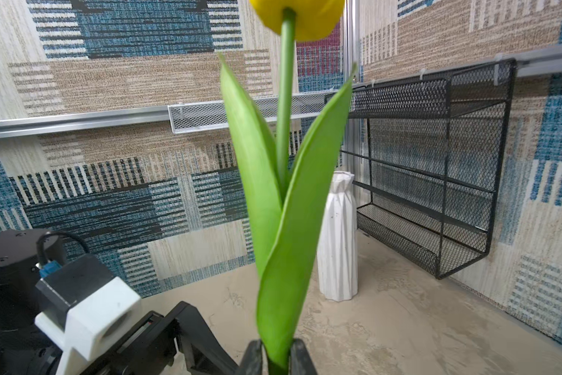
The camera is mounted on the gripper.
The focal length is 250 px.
In the gripper's forward direction, the gap from the tips to the yellow tulip at (282, 224) measures 0.7 cm.
The sideways and vertical offset from the gripper's axis to the yellow tulip at (282, 224) is 0.3 cm right and 4.9 cm up.
